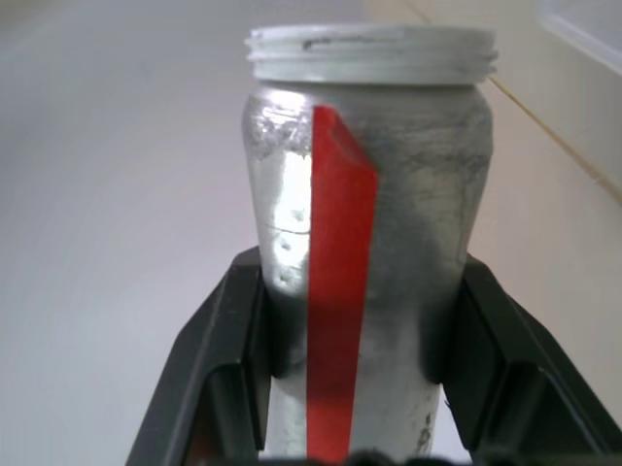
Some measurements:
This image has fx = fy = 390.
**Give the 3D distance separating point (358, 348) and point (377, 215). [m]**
0.026 m

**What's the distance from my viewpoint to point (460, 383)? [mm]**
74 mm

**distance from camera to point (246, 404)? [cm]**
6.3 cm

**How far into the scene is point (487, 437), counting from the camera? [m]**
0.067 m

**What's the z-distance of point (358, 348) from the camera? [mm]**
69 mm

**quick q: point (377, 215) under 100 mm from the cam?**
yes

